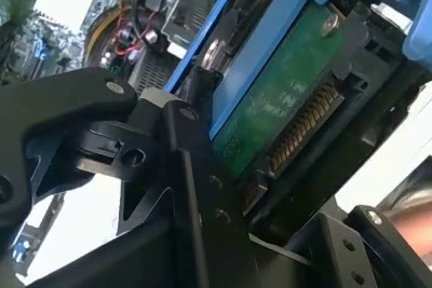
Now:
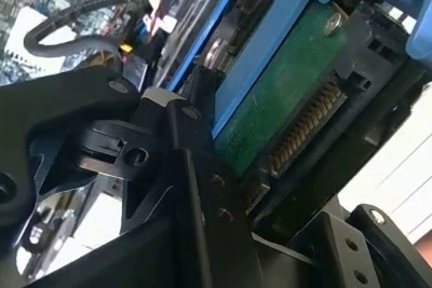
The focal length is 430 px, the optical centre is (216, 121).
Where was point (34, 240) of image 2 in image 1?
hidden
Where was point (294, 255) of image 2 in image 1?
on the gripper
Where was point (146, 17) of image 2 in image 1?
out of view
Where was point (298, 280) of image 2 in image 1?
on the gripper
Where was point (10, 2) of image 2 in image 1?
out of view
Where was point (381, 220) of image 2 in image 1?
on the gripper
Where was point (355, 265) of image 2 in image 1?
on the gripper
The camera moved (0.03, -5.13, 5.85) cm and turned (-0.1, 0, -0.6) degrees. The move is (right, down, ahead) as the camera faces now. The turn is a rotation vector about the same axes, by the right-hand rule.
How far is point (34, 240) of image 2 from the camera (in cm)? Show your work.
Match in image 1: hidden, so can't triangulate
Depth by eye ≈ 40.7 cm
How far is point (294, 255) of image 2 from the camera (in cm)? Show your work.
Match in image 1: it moves with the camera, so can't triangulate
Depth by eye ≈ 9.9 cm
